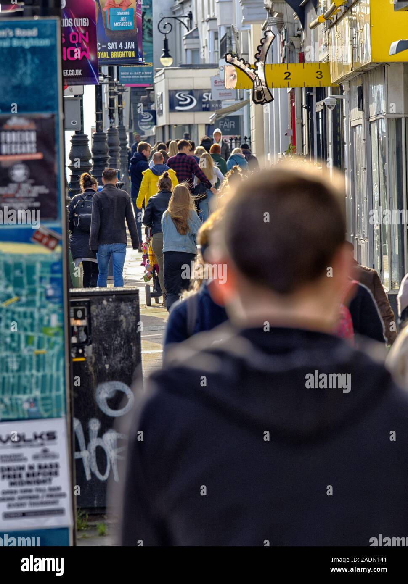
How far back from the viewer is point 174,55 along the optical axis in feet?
246

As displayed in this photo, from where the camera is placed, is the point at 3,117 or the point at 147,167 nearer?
the point at 3,117

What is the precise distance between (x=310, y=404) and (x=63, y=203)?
6.37ft

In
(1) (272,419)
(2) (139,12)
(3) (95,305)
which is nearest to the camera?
(1) (272,419)

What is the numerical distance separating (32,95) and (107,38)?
65.5 ft

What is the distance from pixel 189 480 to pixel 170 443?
0.22ft

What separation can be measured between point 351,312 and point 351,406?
255 centimetres

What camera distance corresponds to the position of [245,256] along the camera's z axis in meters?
1.80

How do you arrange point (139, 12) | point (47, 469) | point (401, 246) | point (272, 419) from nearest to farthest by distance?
point (272, 419), point (47, 469), point (401, 246), point (139, 12)

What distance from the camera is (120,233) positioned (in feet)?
43.8

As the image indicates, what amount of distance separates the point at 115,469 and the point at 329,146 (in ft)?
49.1

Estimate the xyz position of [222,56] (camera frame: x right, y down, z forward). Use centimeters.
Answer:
(85, -1100, 4847)

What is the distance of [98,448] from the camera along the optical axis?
5746mm

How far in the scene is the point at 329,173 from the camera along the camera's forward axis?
2.25m

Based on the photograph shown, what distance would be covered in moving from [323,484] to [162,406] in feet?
0.97

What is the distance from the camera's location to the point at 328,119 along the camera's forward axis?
20078 millimetres

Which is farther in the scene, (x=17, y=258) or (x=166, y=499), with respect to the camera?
(x=17, y=258)

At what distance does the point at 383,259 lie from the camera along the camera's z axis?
45.8 feet

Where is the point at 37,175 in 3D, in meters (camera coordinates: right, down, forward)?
(-0.55, -0.38, 3.44)

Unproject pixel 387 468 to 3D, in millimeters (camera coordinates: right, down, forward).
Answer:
(307, 295, 1737)

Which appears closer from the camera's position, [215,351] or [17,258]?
[215,351]

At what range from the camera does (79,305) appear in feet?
18.0

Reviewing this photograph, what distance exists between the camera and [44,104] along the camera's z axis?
3438mm
